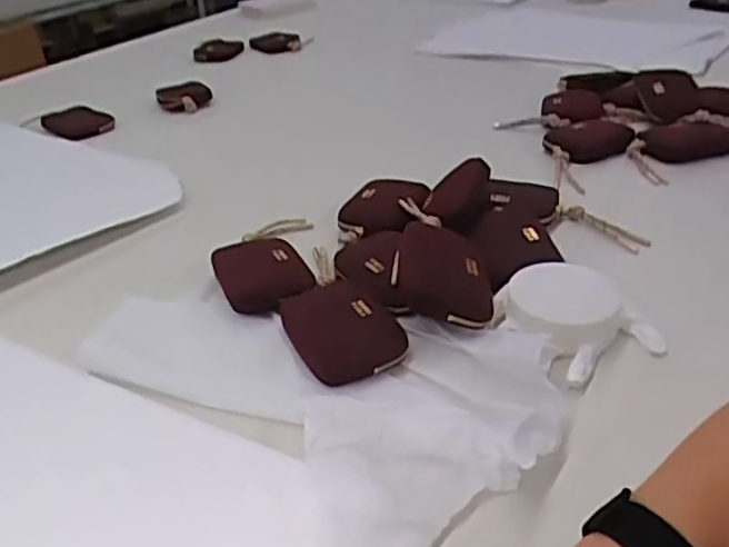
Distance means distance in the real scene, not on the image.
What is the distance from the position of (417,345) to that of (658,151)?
1.723 ft

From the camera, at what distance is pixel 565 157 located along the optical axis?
906 millimetres

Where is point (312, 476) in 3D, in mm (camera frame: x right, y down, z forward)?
(-34, 132, 452)

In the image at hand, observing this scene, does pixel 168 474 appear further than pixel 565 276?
No

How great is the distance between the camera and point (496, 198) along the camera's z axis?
0.776m

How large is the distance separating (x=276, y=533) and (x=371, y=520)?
5.9 centimetres

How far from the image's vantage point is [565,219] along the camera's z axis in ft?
2.479

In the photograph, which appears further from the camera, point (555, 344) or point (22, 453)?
point (555, 344)

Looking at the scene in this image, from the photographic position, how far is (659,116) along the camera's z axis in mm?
1060

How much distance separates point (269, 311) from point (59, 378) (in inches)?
7.21

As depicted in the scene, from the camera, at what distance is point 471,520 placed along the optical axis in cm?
43.3

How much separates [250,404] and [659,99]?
0.791 meters

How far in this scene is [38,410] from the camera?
0.538 metres

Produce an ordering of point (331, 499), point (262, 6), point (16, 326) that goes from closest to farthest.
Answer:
point (331, 499)
point (16, 326)
point (262, 6)

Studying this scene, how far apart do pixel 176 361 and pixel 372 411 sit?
182 mm

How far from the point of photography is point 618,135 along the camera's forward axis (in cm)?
96.4

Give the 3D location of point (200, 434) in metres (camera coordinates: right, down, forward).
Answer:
(-0.118, 0.115, 0.499)

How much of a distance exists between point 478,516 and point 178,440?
0.699 feet

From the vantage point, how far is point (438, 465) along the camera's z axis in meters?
0.468

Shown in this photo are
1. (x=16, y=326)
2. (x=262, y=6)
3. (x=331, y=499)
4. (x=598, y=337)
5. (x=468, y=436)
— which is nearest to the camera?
(x=331, y=499)

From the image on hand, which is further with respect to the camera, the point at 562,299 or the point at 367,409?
the point at 562,299

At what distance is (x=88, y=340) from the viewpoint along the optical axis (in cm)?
59.6

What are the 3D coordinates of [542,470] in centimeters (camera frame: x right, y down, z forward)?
(11.8, 13.0, 45.9)
